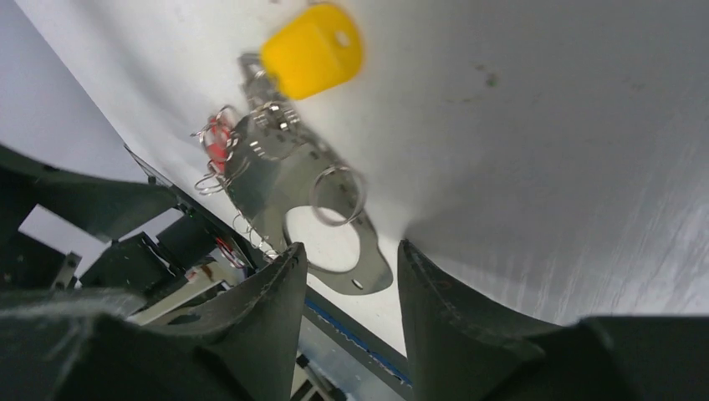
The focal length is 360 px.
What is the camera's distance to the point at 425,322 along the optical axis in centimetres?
8.2

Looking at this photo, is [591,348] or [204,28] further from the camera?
[204,28]

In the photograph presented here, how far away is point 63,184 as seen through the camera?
9.28 inches

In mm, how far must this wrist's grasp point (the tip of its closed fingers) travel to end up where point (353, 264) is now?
54

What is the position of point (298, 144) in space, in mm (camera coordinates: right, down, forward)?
(-23, -24, 149)

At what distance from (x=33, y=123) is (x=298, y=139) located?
64.7 centimetres

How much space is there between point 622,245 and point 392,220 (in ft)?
0.257

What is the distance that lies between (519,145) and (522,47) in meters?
0.022

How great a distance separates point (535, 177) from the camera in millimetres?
84

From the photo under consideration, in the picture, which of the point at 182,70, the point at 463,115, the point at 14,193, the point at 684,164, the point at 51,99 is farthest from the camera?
the point at 51,99

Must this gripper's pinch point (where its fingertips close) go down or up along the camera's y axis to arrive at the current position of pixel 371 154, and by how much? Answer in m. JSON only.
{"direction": "up", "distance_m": 0.035}

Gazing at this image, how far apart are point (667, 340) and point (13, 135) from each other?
2.529 ft

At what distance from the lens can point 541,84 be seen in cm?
6.9

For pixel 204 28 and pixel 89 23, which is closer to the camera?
pixel 204 28

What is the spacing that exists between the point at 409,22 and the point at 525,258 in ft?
0.234

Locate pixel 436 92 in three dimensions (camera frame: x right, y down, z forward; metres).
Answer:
(0.020, -0.027, 0.088)

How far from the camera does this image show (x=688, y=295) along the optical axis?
7.5cm

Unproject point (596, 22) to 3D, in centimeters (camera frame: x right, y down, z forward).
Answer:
(3.8, -2.9, 5.7)

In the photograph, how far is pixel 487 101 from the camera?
80mm

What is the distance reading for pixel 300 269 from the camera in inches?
4.90

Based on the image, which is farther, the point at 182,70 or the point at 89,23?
the point at 89,23

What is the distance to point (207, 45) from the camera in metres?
0.161

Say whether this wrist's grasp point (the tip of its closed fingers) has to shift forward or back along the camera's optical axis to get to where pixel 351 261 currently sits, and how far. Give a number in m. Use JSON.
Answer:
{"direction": "forward", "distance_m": 0.051}

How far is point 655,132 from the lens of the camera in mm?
61

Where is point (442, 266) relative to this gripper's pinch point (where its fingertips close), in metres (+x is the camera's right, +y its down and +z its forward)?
(0.035, 0.006, -0.011)

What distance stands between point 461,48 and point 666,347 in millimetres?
64

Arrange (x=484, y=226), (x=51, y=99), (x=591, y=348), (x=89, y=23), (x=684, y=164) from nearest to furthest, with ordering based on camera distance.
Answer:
1. (x=591, y=348)
2. (x=684, y=164)
3. (x=484, y=226)
4. (x=89, y=23)
5. (x=51, y=99)
